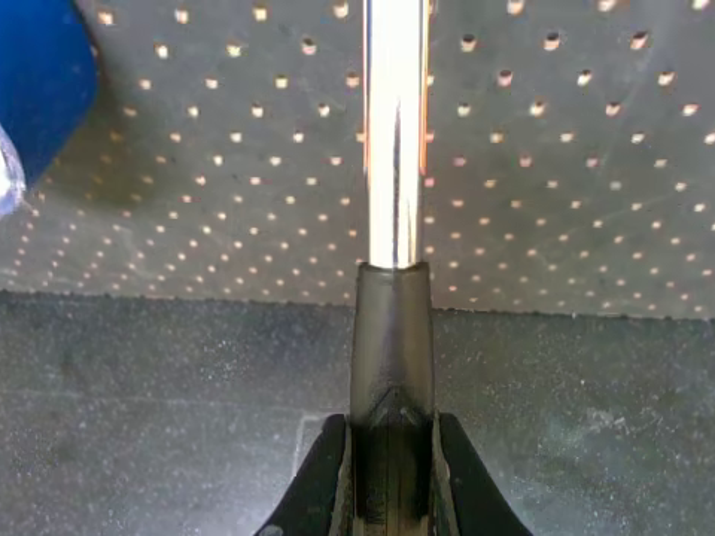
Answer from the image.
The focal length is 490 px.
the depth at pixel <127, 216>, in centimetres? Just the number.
26.1

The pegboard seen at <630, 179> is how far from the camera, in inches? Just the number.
7.5

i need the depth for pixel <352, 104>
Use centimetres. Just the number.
17.9

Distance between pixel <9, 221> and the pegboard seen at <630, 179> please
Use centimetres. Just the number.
31.4

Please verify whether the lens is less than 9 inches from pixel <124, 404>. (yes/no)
No

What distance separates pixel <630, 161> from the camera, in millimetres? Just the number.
182

